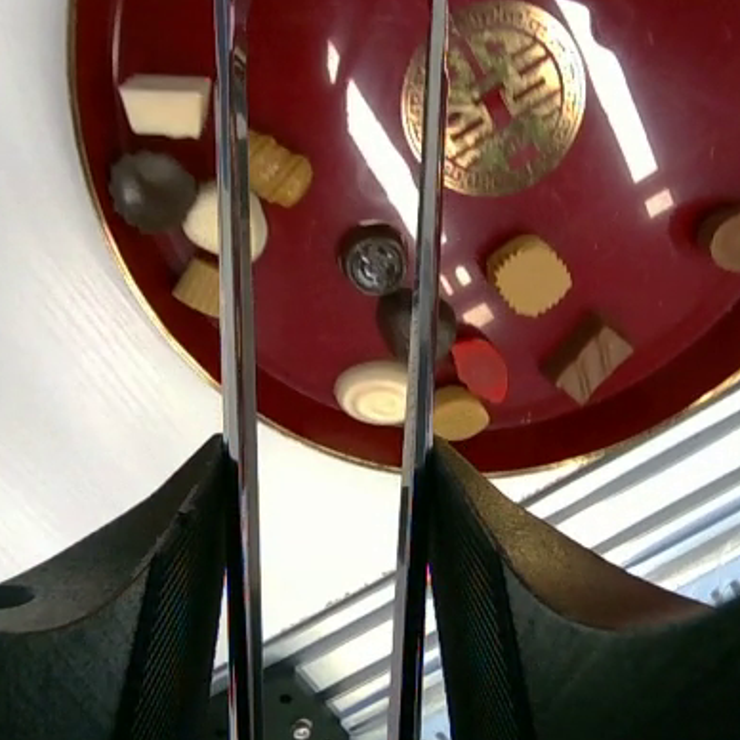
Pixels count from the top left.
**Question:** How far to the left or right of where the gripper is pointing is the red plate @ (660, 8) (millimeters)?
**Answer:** 122 right

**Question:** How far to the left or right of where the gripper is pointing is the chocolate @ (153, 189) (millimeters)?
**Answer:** 63 left

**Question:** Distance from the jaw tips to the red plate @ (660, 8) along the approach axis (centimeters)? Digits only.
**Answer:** 19

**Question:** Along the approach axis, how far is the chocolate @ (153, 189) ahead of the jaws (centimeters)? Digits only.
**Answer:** 14

